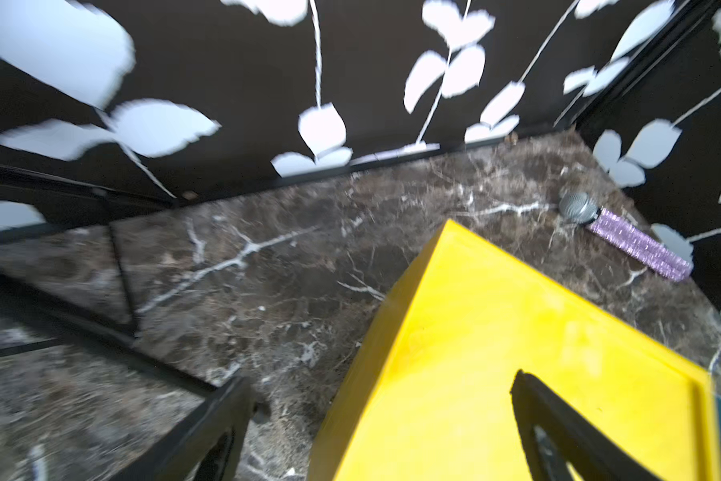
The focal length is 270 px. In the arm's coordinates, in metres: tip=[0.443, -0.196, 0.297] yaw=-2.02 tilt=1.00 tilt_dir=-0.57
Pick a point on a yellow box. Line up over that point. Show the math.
Yellow box: at (474, 319)
Where the gripper would land: (339, 394)
Error right in the image ≈ 0.070 m
Error up in the image ≈ 0.036 m
Image right, in the arm's axes = (cos(yaw), sin(yaw)) = (cos(-2.02), sin(-2.02)) = (-0.434, -0.901)
Image up, in the arm's axes = (-sin(yaw), cos(yaw)) = (0.901, -0.434)
Move = error right · image right + error up · image up = 0.070 · (-0.434, -0.901) + 0.036 · (0.901, -0.434) = (0.002, -0.079) m
Goal = tip + move = (0.443, -0.196) + (0.002, -0.079) = (0.445, -0.275) m
Length of the move = √(0.002² + (-0.079)²) = 0.079 m
Lined up already (within 0.02 m)? 0.079 ≥ 0.02, so no
